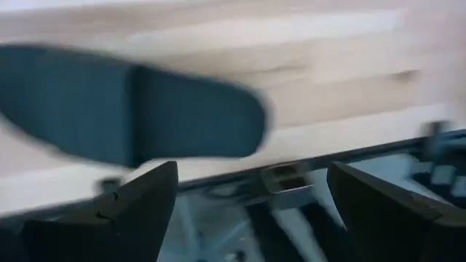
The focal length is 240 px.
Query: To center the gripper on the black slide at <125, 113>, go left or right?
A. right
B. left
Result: B. left
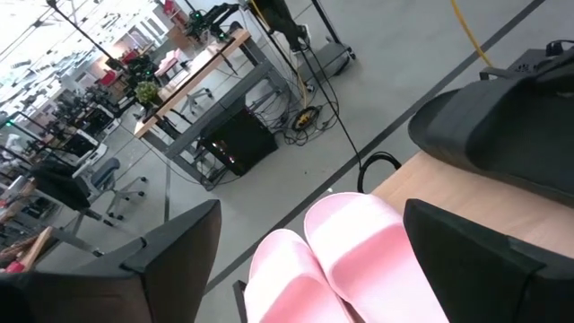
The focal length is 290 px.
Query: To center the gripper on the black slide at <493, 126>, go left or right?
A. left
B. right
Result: B. right
